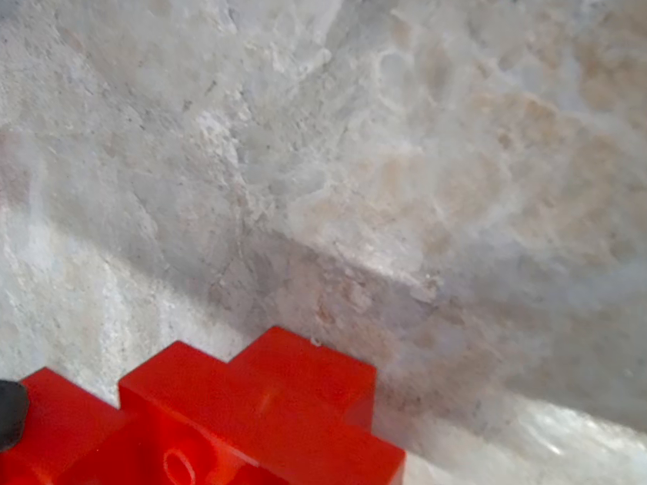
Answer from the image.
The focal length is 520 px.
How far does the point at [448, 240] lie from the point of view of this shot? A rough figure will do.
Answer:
Looks like 11 cm.
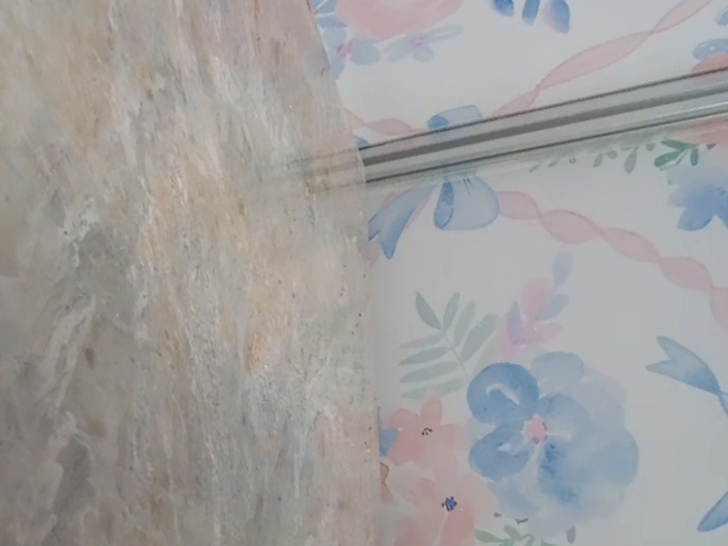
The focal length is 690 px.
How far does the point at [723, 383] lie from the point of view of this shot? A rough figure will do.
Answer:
Looks like 70 cm.
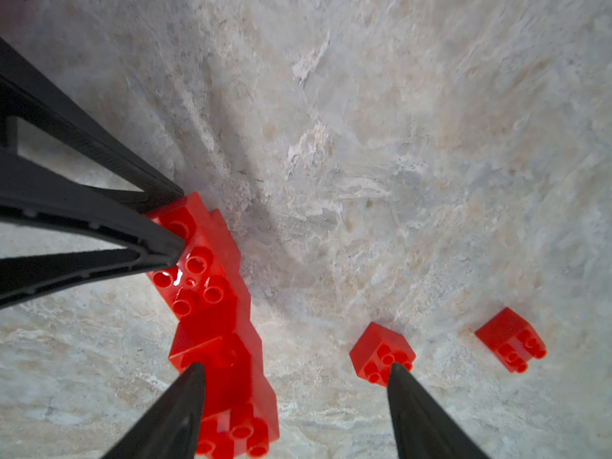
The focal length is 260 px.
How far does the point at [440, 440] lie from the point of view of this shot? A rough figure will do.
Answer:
Looks like 6 cm.
